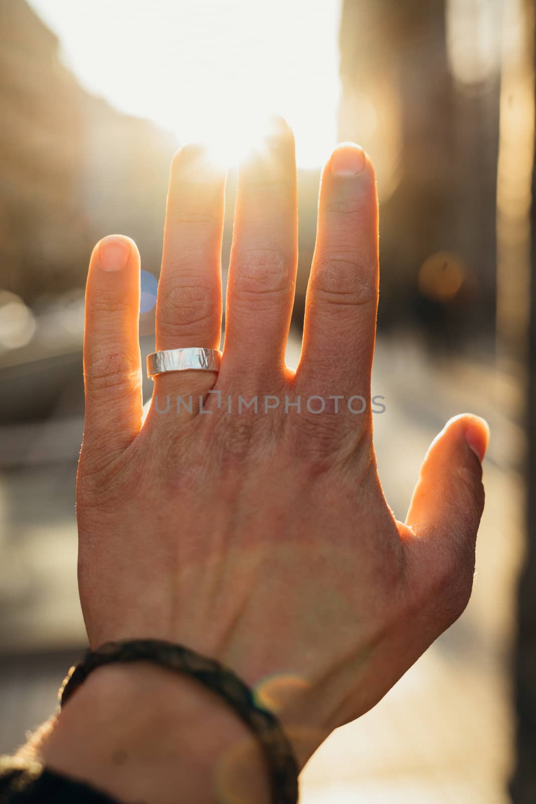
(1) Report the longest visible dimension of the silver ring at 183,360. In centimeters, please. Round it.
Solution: 2 cm.
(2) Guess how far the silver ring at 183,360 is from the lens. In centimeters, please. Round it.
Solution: 24 cm.
